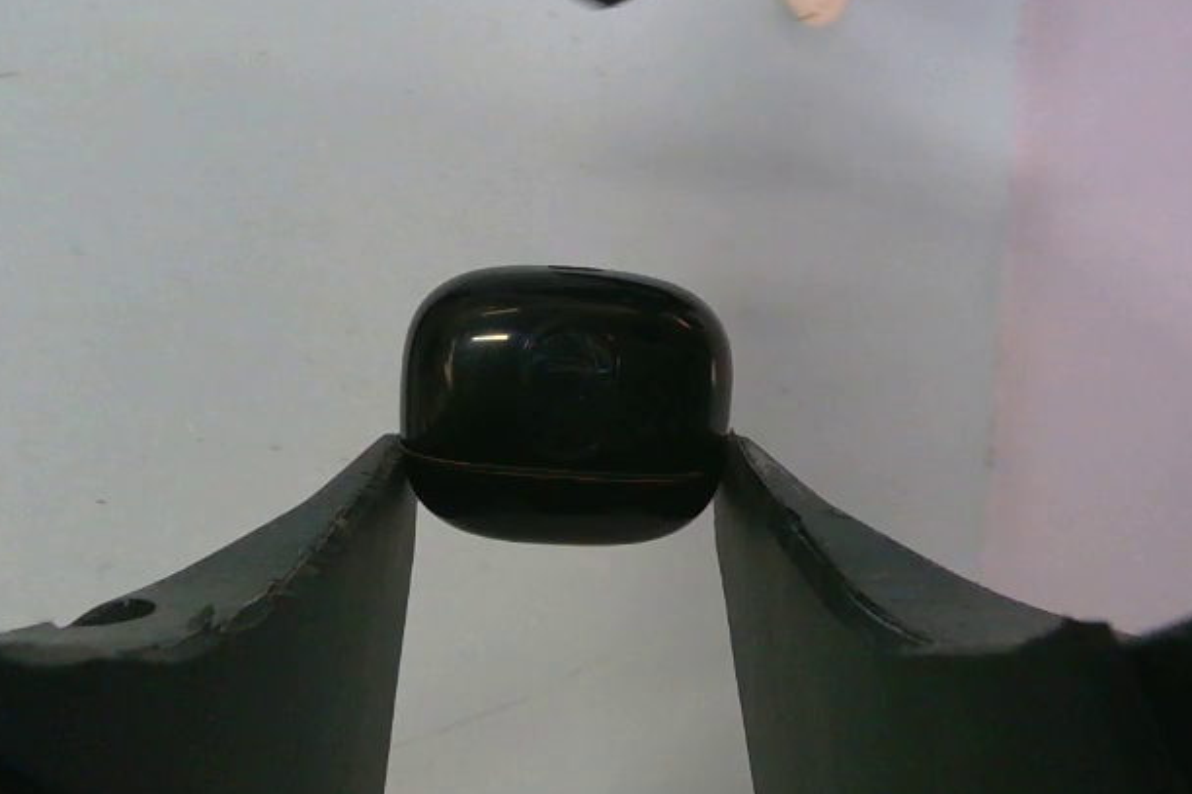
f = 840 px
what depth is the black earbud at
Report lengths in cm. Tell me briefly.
The depth at the black earbud is 12.6 centimeters.
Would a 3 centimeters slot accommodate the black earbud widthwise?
nope
